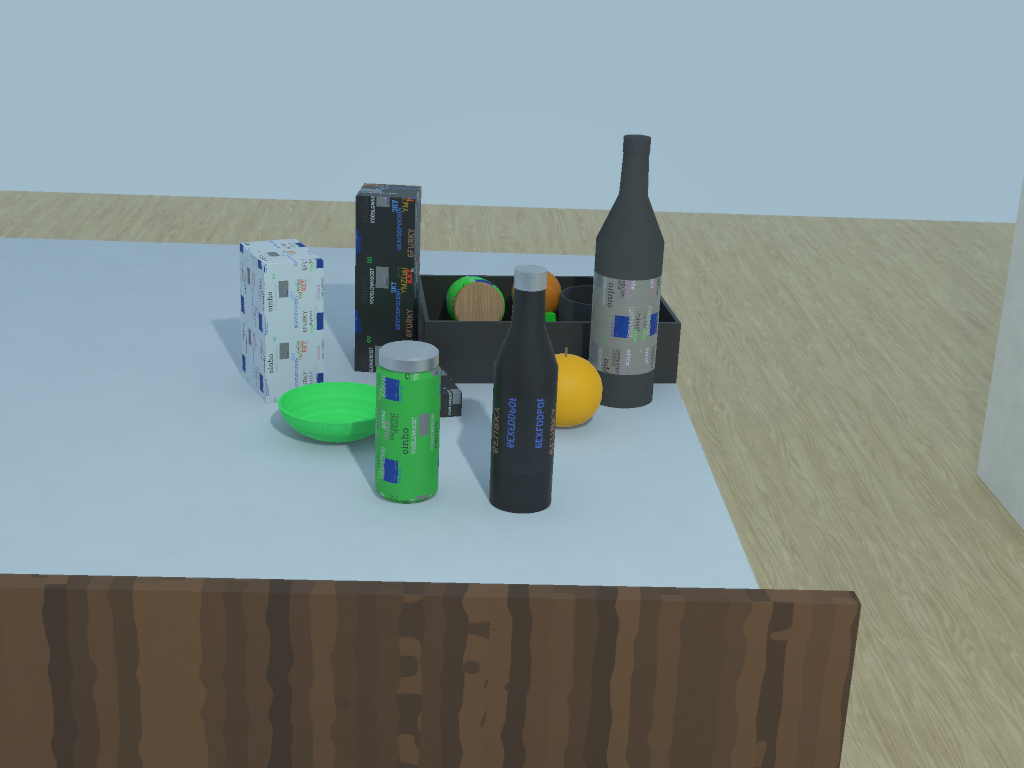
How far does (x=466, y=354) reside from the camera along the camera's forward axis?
174.8 cm

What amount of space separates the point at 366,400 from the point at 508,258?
0.712 m

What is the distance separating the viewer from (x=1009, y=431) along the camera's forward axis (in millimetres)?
3459

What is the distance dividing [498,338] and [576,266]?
0.552 metres

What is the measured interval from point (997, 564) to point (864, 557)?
28.2cm

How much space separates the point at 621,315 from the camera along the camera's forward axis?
5.467ft

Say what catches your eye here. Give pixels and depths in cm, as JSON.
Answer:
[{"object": "bottle", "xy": [627, 286], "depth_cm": 165.4}, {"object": "box", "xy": [386, 269], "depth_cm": 173.9}]

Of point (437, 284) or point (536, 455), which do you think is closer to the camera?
point (536, 455)

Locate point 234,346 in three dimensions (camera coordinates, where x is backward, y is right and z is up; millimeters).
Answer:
(-1852, -341, 46)

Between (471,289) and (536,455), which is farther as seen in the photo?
(471,289)

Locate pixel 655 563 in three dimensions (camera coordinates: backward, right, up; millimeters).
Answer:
(-1335, 127, -159)

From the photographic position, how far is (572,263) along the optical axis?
2.287m

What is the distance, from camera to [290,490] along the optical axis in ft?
4.763

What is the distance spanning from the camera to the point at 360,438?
156.1cm

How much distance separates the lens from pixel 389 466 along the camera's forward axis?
4.652 ft

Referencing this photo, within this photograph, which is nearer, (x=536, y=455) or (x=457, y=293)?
(x=536, y=455)

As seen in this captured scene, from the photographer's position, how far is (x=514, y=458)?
1405 mm

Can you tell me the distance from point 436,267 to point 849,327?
2.806 meters
